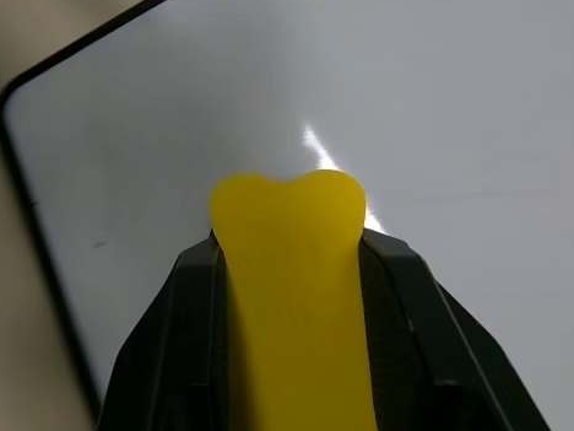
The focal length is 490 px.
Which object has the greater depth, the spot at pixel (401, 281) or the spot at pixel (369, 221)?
the spot at pixel (369, 221)

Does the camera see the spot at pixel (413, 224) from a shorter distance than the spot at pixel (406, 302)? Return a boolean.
false

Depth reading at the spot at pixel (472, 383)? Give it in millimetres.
64 millimeters

